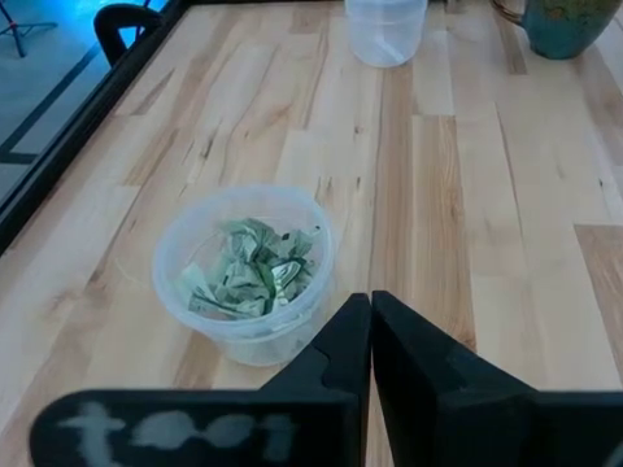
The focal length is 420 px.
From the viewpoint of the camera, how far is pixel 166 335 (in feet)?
1.013

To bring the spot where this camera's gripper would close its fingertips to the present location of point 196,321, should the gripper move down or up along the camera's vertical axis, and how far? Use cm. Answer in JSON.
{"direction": "down", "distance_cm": 2.4}

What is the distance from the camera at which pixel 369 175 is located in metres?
0.392

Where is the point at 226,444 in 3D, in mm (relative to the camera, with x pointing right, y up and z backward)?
(-7, -18, -36)

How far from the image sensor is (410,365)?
0.230 feet

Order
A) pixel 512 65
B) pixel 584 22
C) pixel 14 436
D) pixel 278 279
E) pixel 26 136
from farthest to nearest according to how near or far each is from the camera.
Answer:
1. pixel 26 136
2. pixel 512 65
3. pixel 584 22
4. pixel 14 436
5. pixel 278 279

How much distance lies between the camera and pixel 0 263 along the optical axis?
37.0 centimetres

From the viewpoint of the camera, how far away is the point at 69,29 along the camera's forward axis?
2851 mm

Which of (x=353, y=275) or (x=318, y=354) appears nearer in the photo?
(x=318, y=354)

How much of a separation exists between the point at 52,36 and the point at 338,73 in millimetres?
3045

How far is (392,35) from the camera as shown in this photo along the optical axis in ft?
1.578

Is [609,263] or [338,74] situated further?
[338,74]

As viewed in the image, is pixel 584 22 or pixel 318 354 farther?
pixel 584 22

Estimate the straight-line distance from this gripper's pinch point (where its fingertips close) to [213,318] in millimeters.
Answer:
148

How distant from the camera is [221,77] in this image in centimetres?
53.7

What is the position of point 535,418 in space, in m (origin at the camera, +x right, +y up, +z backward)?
(0.020, -0.017, -0.036)

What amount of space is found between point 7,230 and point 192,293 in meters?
0.253

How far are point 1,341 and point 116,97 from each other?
31.9 cm

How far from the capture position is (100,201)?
409 mm

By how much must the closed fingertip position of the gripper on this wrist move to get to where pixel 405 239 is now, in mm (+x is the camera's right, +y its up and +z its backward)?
(61, 16, -231)

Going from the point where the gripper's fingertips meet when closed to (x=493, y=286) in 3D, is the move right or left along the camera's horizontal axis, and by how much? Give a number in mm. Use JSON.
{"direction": "right", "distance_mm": 119}

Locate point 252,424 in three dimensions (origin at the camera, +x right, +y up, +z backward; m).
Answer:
(-0.005, -0.016, -0.035)

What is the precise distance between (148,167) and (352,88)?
24.1 centimetres

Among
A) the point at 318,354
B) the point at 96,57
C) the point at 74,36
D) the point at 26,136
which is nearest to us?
the point at 318,354

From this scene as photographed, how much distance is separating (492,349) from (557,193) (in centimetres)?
16.5

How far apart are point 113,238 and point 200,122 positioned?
170 mm

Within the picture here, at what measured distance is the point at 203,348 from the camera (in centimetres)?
29.9
